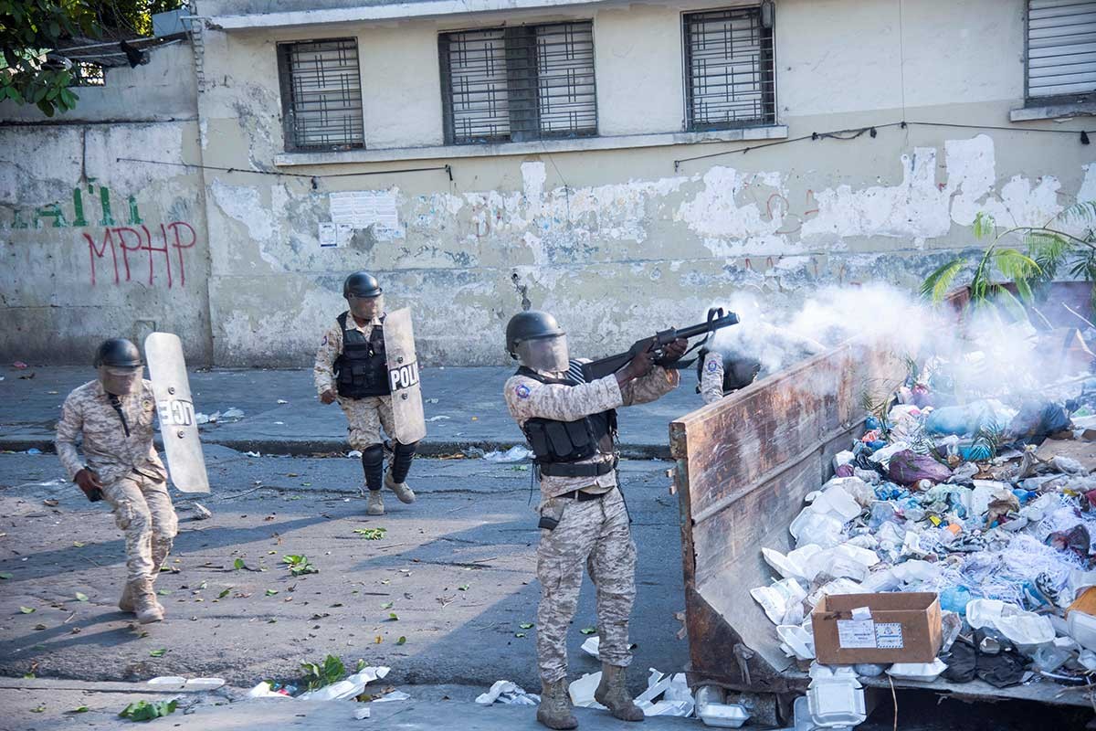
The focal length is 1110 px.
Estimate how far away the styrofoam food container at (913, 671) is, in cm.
419.1
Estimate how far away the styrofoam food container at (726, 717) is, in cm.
447.7
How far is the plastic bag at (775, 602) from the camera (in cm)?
502.0
